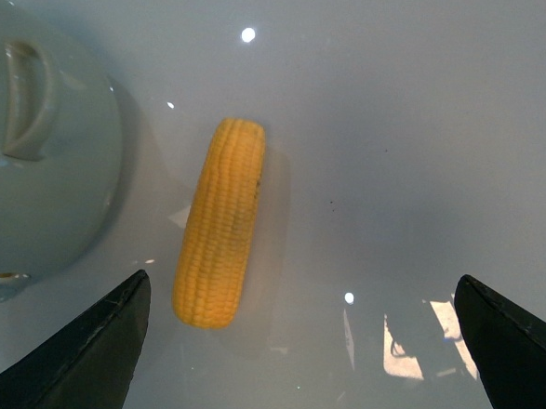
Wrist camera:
Tell me if the corn at <220, 221> is beyond 4.2 in from the camera. Return a boolean. True
I'd like the distance from the camera to pixel <525, 238>. Answer in inches. 9.7 in
How far off is pixel <125, 48> from whoever took this picture, in inches? 13.9 in
closest to cam between pixel <100, 47> and pixel <66, 199>? Pixel <66, 199>
Hey, which is nearer the camera, pixel <379, 281> or pixel <162, 117>? Pixel <379, 281>
Depth estimate for pixel <494, 357>, please. Answer in inches. 3.4 in
